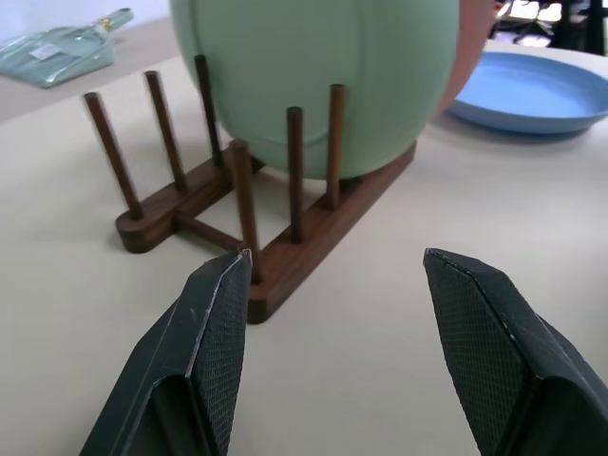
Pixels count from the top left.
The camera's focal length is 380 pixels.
the surface at (x=306, y=136) depth (from camera)	23.5 centimetres
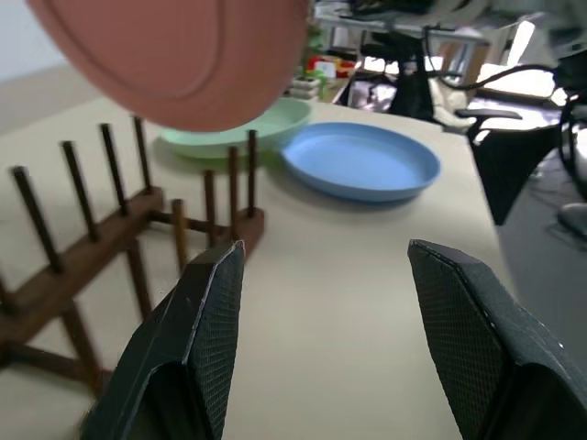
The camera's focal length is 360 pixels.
the surface at (x=453, y=354) depth (from camera)	7.7 centimetres
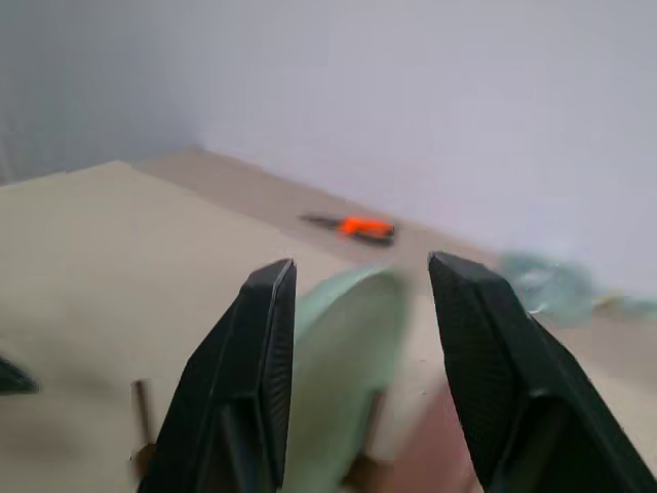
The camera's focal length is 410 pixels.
the surface at (x=270, y=416) depth (from camera)	6.5 centimetres
